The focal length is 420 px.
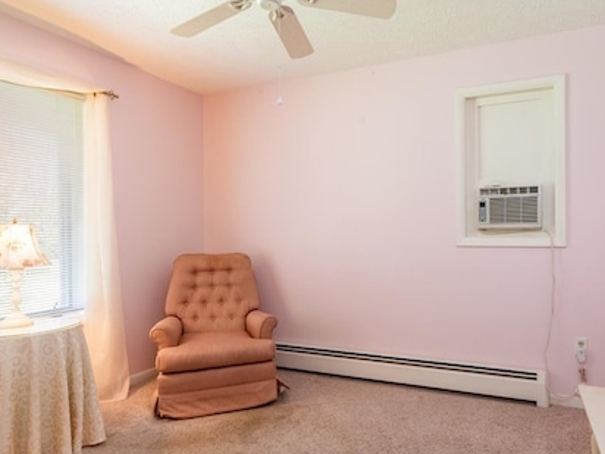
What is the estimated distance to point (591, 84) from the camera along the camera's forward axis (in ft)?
7.80

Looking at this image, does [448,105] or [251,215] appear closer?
[448,105]

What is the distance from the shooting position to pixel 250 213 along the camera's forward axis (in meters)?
3.74

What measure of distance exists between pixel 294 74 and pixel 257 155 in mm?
751

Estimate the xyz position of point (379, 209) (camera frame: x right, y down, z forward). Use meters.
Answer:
(0.61, -0.13, 3.13)

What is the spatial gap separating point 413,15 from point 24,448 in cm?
298

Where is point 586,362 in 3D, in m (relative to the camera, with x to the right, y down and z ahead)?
(1.78, 0.85, 2.39)

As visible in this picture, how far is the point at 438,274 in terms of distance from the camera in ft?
9.48

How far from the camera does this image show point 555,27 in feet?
7.88

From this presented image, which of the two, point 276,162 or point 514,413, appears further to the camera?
point 276,162

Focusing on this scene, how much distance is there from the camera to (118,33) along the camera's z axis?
2.77m

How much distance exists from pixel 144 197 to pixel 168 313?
942 millimetres

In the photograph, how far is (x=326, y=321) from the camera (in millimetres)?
3356

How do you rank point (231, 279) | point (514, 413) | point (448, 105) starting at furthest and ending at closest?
point (231, 279) > point (448, 105) > point (514, 413)

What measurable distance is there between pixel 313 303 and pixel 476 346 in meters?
1.31

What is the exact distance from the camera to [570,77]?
2.44 m

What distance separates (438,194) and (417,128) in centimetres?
51

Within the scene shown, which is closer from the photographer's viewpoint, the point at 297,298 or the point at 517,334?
the point at 517,334

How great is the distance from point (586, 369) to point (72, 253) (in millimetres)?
3486

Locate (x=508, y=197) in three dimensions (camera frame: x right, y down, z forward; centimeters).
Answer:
(139, -20, 263)

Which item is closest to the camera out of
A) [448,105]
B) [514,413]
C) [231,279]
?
[514,413]

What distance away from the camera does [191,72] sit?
341cm

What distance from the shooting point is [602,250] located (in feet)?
7.72
